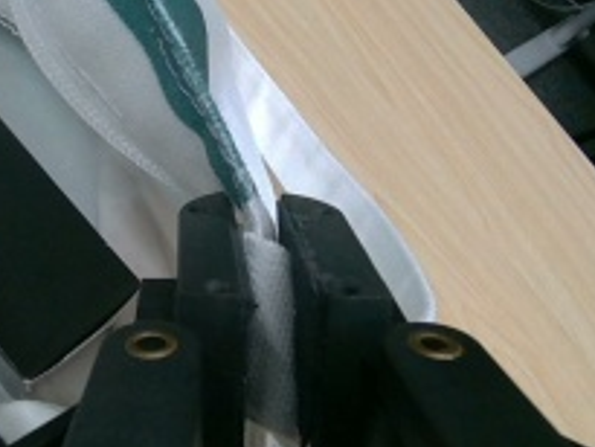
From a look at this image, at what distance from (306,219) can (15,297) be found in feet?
0.398

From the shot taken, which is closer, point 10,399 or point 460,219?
point 10,399

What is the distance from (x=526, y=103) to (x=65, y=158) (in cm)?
30.9

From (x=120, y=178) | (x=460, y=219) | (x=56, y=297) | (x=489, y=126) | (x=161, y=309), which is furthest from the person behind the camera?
(x=489, y=126)

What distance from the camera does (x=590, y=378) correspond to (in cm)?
37.0

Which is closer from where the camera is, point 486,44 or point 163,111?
point 163,111

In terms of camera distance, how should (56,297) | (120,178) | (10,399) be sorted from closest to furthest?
(56,297)
(10,399)
(120,178)

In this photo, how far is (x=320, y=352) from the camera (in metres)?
0.079

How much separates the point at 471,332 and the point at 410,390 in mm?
288

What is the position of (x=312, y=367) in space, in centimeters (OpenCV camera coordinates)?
(0.2, 1.8, 8.3)

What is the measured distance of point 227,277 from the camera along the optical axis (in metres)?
0.081

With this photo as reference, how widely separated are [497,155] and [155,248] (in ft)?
0.775

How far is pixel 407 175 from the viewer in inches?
14.23

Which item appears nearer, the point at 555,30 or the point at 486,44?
the point at 486,44

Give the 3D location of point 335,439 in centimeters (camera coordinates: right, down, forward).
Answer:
(0.4, 2.7, 8.2)

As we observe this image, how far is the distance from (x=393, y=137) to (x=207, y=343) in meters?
0.303

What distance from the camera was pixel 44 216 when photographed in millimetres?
194

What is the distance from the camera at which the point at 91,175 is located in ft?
0.867

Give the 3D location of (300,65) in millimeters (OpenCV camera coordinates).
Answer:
(1, -88, 354)

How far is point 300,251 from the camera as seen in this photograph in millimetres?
91

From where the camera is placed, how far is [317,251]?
0.089m

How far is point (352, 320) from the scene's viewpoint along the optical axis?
0.078m

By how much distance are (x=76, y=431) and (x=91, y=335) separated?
0.469 feet
